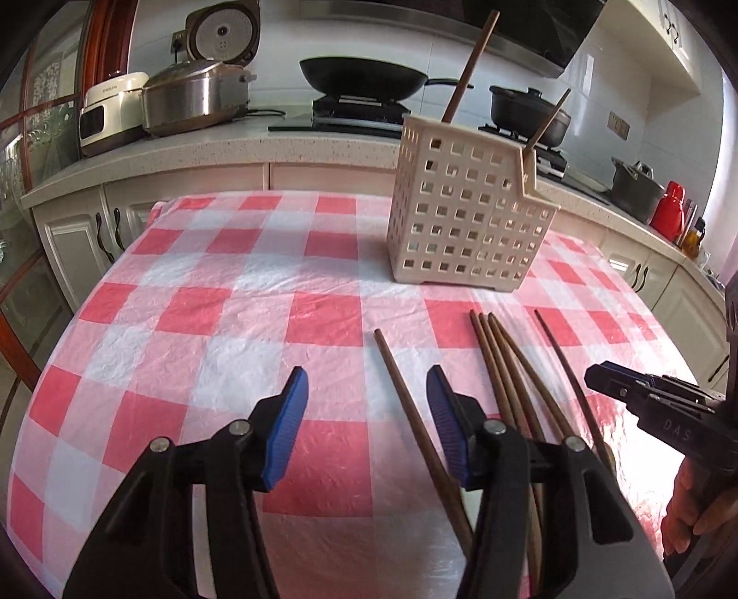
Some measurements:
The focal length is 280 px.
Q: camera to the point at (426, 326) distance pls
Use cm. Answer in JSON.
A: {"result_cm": 22.6}
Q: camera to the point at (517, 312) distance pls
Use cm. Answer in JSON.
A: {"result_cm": 25.8}
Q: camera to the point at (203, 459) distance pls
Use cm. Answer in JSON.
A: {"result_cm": 6.4}
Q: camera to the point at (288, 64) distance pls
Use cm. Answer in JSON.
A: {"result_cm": 66.5}
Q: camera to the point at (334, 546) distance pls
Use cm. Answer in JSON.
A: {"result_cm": 10.0}
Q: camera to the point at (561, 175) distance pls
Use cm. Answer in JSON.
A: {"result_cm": 59.5}
